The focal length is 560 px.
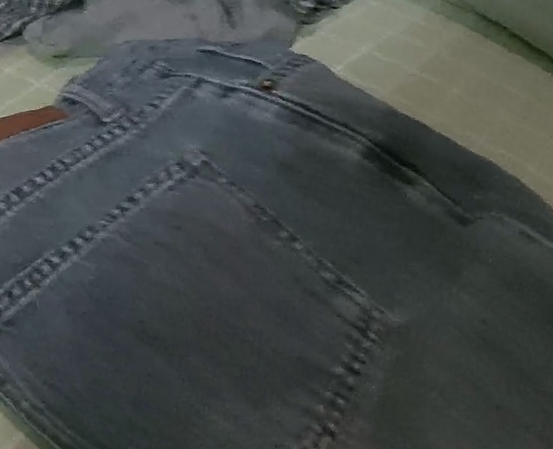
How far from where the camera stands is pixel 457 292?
0.235m

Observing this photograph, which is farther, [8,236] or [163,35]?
[163,35]

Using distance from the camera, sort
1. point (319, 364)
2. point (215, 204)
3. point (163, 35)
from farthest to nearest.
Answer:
point (163, 35)
point (215, 204)
point (319, 364)

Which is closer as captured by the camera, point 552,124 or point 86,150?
point 86,150

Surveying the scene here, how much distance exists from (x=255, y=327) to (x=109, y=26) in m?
0.274

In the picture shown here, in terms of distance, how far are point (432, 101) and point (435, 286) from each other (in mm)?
198

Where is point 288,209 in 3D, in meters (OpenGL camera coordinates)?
(0.005, 0.007, -0.257)

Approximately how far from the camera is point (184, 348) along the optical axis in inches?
8.38

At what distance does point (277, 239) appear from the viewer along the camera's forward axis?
0.247 meters

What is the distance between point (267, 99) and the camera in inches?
11.00

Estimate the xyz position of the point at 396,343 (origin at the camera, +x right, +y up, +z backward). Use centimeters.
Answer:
(4.9, -4.8, -22.3)

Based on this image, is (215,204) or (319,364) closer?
(319,364)

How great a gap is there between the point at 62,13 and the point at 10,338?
294mm

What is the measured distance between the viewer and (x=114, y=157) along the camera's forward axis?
25.6 cm

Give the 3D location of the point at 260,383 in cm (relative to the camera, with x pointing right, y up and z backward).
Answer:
(-0.6, -6.1, -21.0)

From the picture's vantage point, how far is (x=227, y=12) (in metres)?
0.398

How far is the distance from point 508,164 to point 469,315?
168 millimetres

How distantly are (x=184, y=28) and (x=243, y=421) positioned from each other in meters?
0.298

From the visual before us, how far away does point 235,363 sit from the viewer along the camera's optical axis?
21.3 cm

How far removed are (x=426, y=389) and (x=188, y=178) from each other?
139 millimetres

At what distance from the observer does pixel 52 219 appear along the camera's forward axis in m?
0.231

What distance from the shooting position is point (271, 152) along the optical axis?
10.61 inches

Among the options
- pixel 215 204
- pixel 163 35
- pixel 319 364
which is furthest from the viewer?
pixel 163 35
